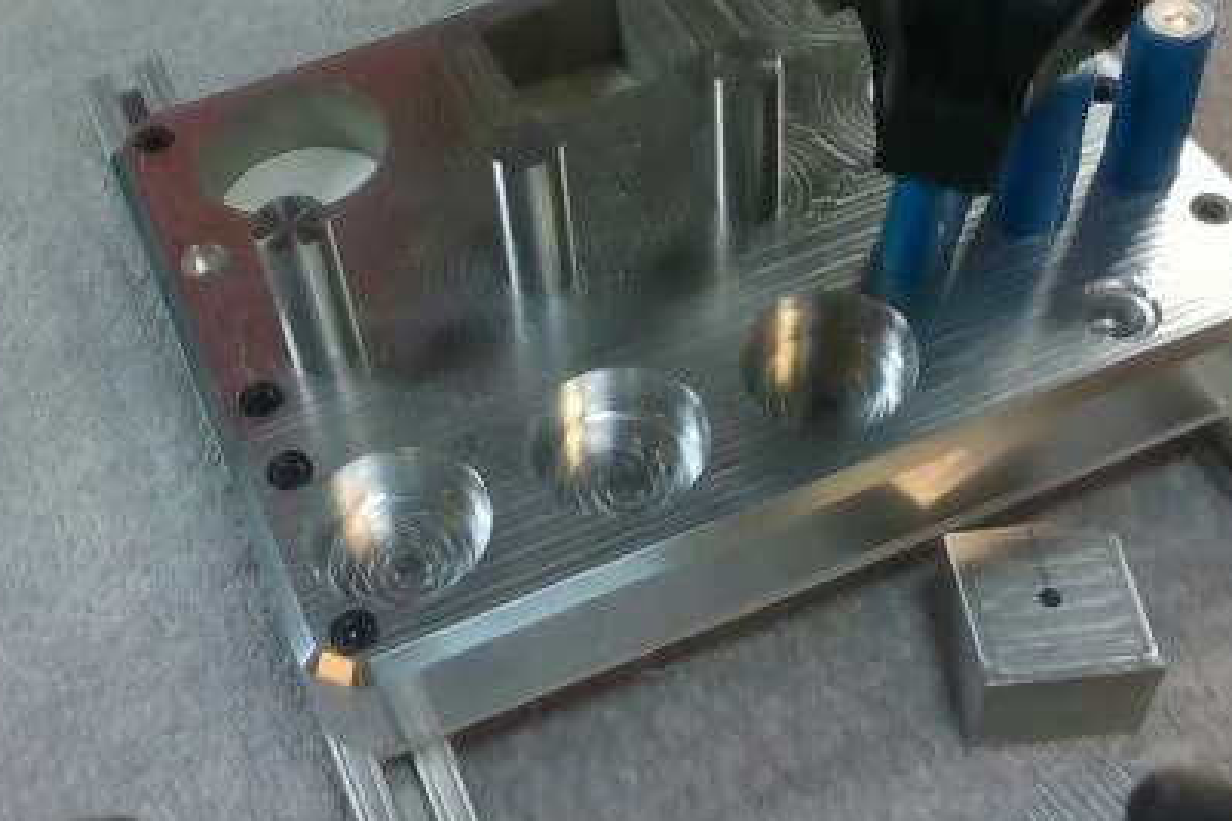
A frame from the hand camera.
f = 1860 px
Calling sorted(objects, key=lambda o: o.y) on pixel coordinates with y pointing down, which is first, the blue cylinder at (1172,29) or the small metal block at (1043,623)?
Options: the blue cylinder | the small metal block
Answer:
the blue cylinder
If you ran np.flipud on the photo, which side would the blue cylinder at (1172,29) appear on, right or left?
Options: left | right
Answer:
right
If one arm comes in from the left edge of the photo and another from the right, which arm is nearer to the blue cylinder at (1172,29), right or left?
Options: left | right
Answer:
right
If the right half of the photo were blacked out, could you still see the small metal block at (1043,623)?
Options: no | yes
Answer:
no
